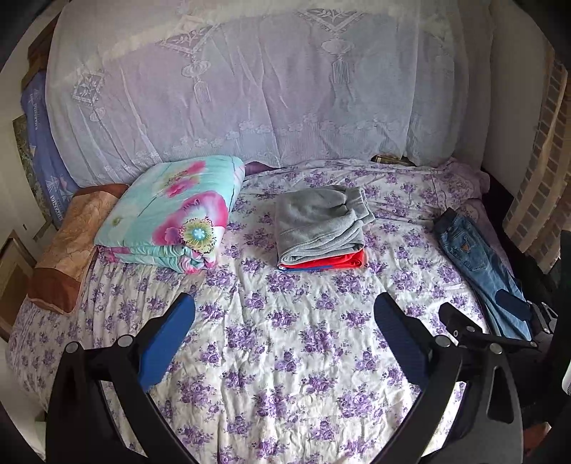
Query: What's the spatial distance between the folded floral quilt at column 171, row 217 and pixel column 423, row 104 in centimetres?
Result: 85.0
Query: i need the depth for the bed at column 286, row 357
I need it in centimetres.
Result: 38.9
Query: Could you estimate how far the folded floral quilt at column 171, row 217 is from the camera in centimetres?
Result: 52.2
